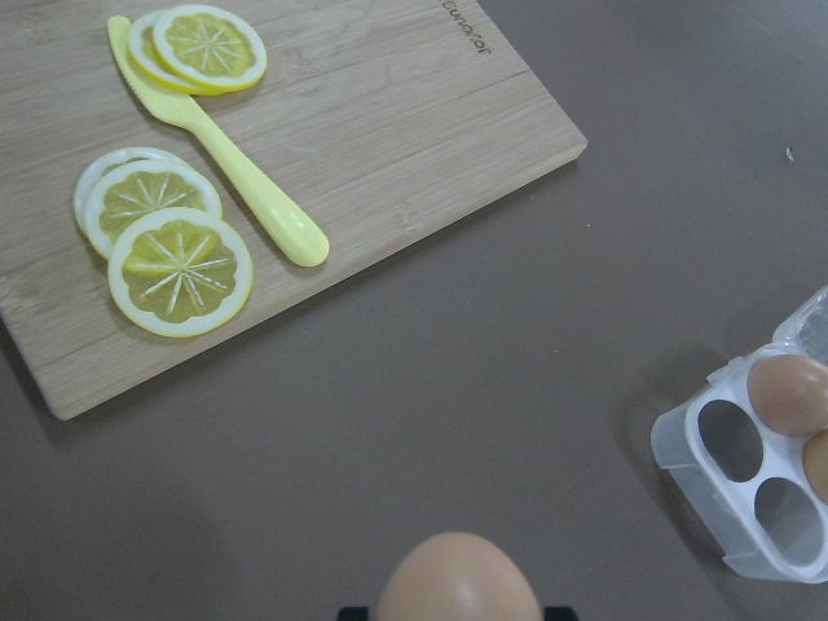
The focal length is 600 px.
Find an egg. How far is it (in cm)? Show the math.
Pixel: (789, 382)
Endpoints: (787, 355), (787, 434)
Apparent span = 434 - 355 = 79 px
Physical span ~ 4.1 cm
Distance = focal length * physical span / apparent span = 600 * 4.1 / 79 = 31.1 cm
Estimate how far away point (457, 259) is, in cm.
34.2
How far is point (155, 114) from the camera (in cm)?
29.4
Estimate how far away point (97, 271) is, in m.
0.26
